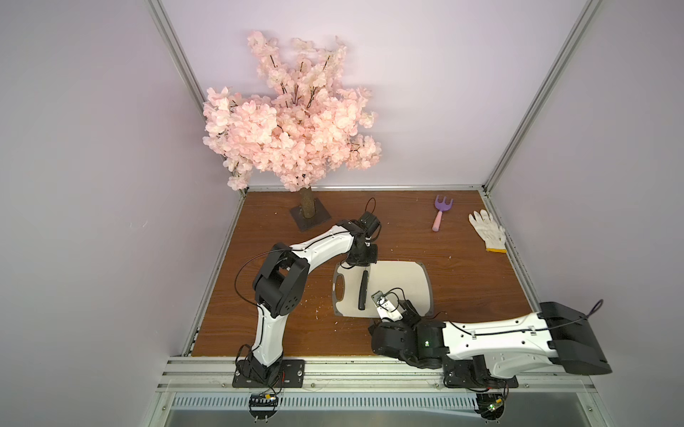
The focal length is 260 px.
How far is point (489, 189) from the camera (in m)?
1.242
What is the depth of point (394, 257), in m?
1.004
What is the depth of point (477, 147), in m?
1.121
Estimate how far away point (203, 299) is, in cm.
95.8
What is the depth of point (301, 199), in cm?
104.1
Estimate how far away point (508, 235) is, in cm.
111.8
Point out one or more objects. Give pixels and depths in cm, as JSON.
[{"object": "purple pink garden fork", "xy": [442, 206], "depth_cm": 114.7}, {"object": "aluminium front rail frame", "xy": [390, 393], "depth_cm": 72.4}, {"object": "white work glove", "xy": [493, 236], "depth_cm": 105.2}, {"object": "dark metal tree base plate", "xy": [321, 215], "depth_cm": 113.9}, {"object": "pink artificial blossom tree", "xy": [295, 130], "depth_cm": 73.5}]
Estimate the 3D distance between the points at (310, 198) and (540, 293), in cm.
93.1
